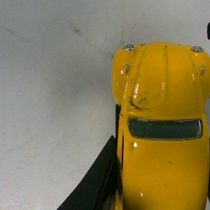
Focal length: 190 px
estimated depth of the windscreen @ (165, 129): 8 centimeters.
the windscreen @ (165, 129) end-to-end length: 3 centimeters.
